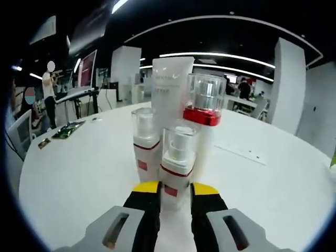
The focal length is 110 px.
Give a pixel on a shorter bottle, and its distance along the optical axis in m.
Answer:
[144,136], 0.125 m

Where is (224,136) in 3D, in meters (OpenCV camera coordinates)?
(0.175, 0.016, 0.363)

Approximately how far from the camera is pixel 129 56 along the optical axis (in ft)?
11.485

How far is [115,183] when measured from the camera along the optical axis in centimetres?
15.7

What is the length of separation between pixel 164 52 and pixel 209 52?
6.872 ft

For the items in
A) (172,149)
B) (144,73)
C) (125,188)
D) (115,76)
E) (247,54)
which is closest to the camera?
(172,149)

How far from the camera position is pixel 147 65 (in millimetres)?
4381

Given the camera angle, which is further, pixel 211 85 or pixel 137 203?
pixel 211 85

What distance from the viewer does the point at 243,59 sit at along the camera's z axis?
10.705ft

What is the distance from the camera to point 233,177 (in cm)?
19.0

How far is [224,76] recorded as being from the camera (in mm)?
3974

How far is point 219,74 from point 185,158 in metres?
5.492

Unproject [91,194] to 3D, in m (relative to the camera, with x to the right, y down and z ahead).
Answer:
(-0.139, 0.104, 0.121)

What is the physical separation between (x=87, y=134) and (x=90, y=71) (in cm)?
44.6

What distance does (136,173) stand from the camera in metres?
0.189

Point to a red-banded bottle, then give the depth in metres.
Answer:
(203, 112), 0.104 metres

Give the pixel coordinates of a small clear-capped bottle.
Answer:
[177, 169]

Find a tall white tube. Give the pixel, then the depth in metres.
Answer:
(170,86), 0.121 metres

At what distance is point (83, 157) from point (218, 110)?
290mm

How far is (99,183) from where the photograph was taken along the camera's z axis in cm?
14.7

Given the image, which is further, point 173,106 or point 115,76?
point 115,76
